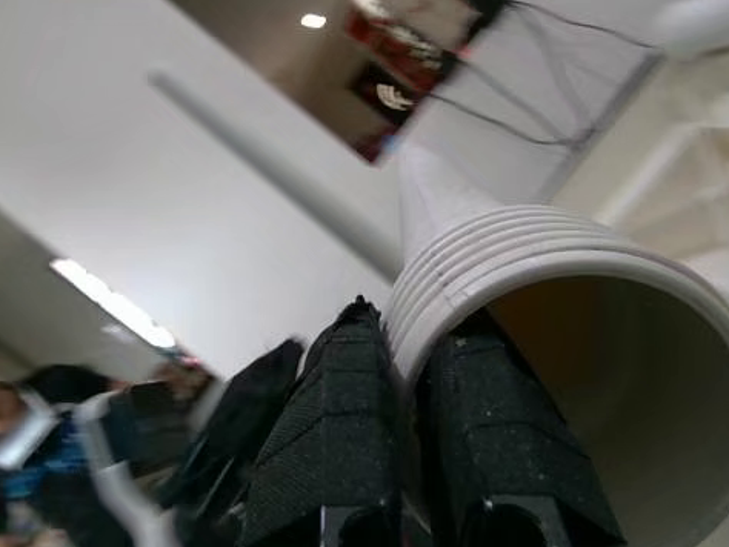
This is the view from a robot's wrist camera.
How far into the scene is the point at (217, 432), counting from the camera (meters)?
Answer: 0.217
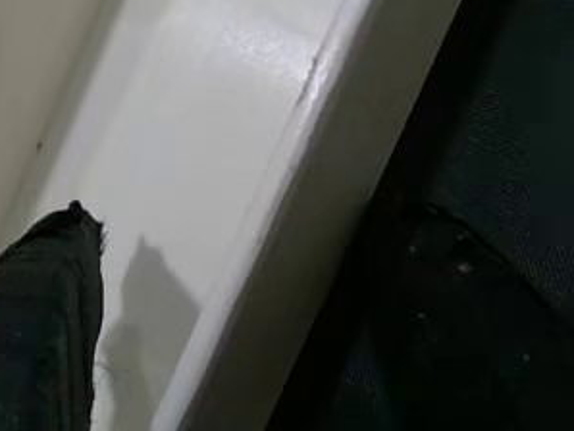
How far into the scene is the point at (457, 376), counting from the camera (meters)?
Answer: 0.080
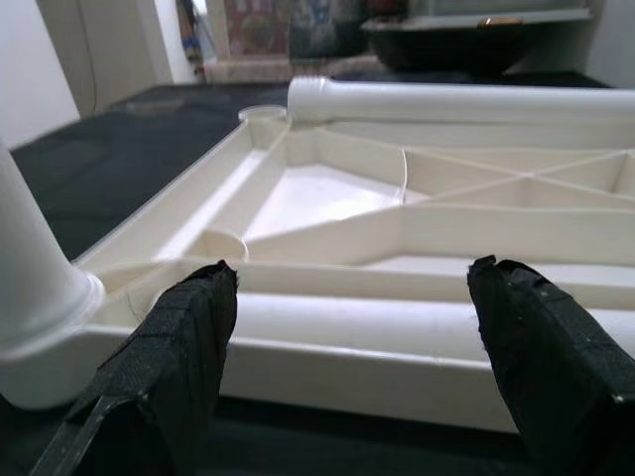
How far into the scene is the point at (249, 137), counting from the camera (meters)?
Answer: 0.410
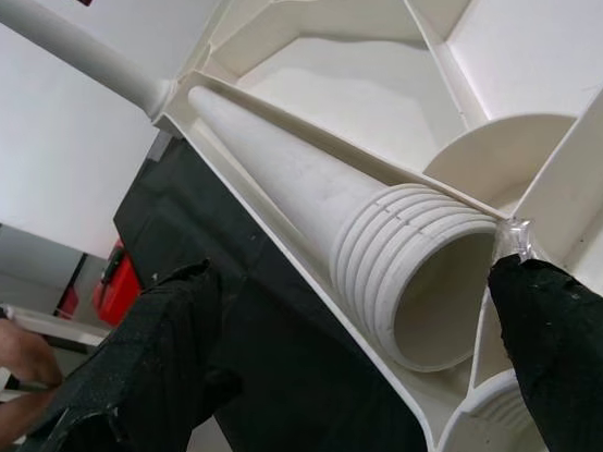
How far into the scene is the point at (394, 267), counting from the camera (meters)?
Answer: 0.102
